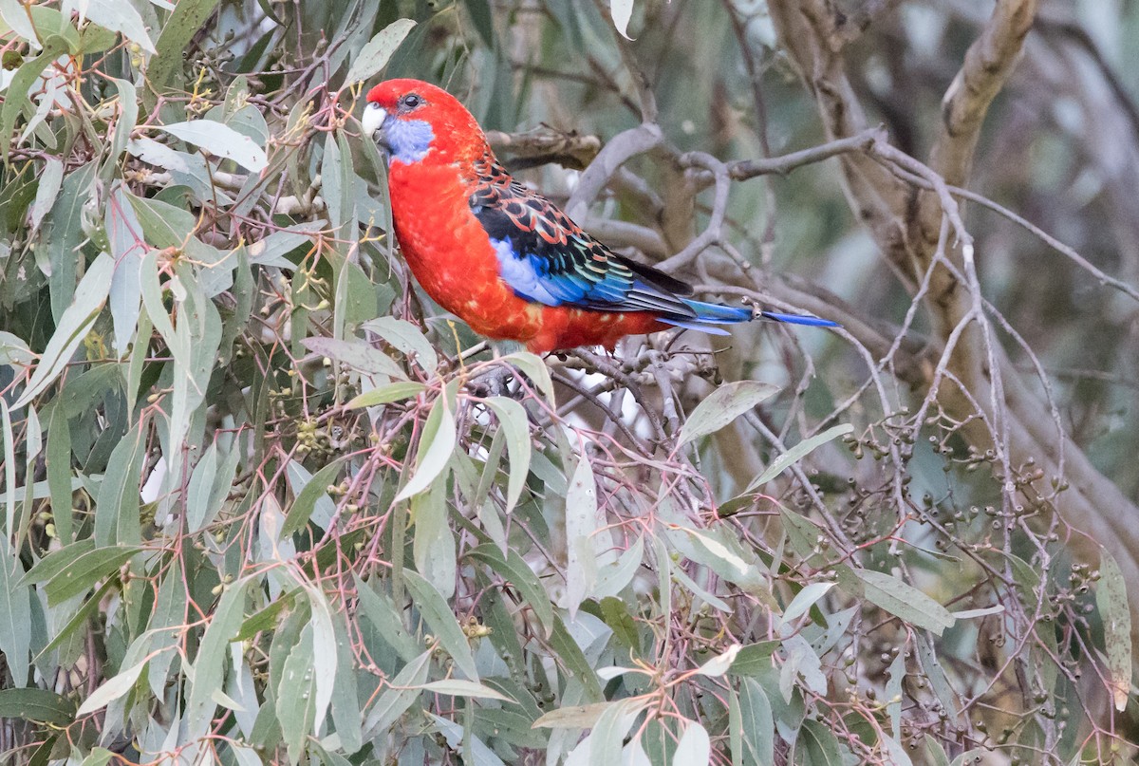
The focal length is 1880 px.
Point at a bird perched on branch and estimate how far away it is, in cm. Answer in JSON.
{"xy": [512, 240], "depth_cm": 126.1}
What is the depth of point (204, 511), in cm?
99.9
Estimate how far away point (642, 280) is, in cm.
132.4
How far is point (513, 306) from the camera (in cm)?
126.9
